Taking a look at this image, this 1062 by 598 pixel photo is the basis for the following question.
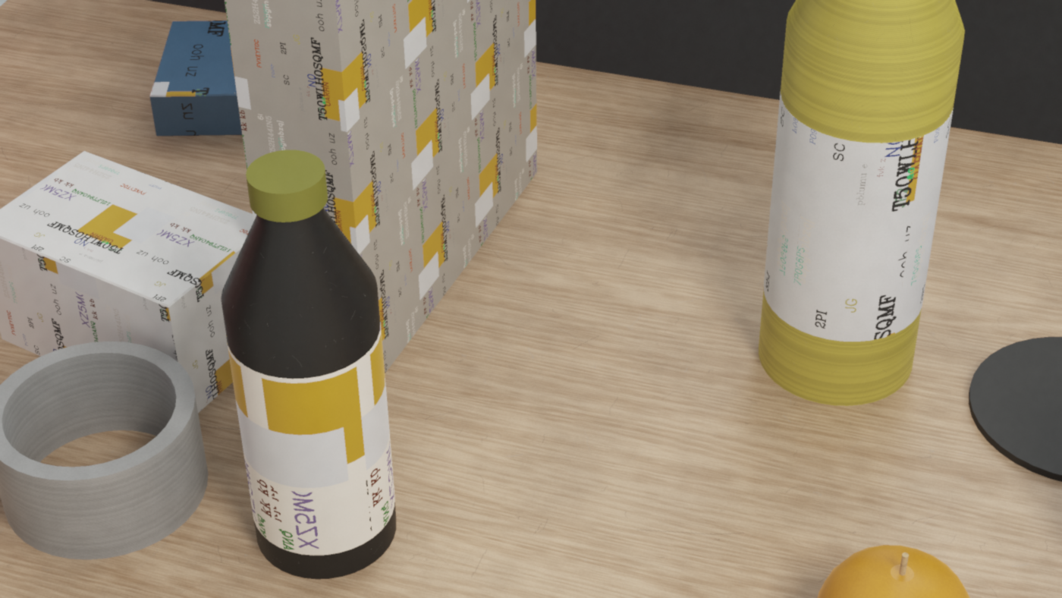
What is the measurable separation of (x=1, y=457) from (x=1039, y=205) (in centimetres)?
56.6

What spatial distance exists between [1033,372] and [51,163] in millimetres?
557

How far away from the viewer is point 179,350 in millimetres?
832

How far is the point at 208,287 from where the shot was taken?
0.837 m

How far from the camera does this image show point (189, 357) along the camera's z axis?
0.841 metres

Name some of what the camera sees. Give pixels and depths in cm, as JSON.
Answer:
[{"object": "bottle", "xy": [309, 378], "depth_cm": 70.7}]

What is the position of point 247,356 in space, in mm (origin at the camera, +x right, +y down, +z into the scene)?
(-112, 23, 708)

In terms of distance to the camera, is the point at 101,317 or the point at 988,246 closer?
the point at 101,317

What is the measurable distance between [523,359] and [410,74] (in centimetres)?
15.7

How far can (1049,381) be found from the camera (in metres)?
0.868

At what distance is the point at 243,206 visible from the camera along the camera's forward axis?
999 mm

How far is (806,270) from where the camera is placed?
822 millimetres

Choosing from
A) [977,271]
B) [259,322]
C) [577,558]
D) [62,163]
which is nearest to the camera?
[259,322]

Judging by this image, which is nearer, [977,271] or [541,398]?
[541,398]

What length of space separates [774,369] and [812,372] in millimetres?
24

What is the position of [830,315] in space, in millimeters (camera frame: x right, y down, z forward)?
(138, 8, 830)

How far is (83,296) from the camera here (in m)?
0.847

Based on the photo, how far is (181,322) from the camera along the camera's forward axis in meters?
0.827
